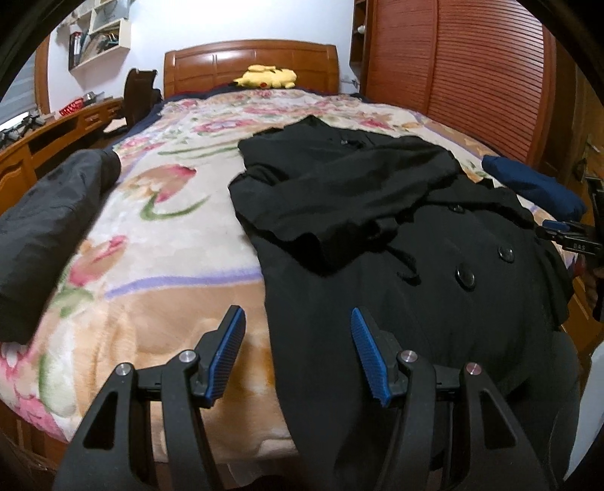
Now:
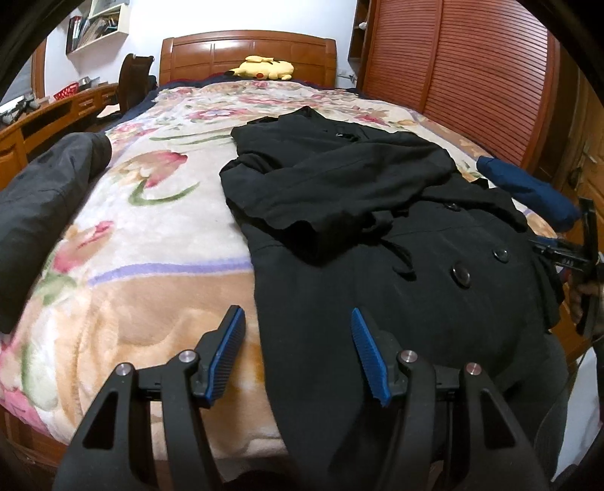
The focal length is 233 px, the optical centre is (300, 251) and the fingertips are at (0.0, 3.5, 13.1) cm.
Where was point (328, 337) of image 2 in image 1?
[335, 342]
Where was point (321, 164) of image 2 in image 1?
[327, 174]
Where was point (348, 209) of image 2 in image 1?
[353, 218]
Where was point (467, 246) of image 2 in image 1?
[472, 248]
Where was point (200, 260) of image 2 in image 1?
[213, 272]
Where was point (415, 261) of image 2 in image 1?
[419, 265]
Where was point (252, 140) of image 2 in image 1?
[258, 152]
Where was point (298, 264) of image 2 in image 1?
[305, 274]
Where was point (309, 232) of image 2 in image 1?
[315, 243]
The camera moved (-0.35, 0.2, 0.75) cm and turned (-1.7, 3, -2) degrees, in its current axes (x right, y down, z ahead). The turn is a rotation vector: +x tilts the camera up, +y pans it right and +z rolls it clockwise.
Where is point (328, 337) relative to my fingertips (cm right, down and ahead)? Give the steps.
In image 1: (335, 342)
Lens distortion: too large to triangulate
Depth ≈ 11.1 cm
Right of the camera ≈ 1.4 cm
Down from the camera ≈ 4.4 cm
From the fingertips = (right, down, depth) - fingertips = (1.4, 4.4, 11.1) - (0.0, 3.5, 13.1) = (1.4, 0.9, -2.0) cm
Between the fingers? yes
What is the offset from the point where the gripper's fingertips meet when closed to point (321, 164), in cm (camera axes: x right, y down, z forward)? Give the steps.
In image 1: (327, 174)
Lens distortion: small
Without the rotation = (327, 174) rotated by (1.7, -3, 2) degrees = (318, 167)
Disparity in x = 318 - 321 = -3 px, too small to triangulate
Depth ≈ 23.9 cm
Right of the camera ≈ 2.3 cm
Down from the camera ≈ -9.3 cm
From the fingertips = (right, down, depth) - fingertips = (2.3, -9.3, 23.9) - (0.0, 3.5, 13.1) = (2.3, -12.8, 10.8) cm
Between the fingers? no
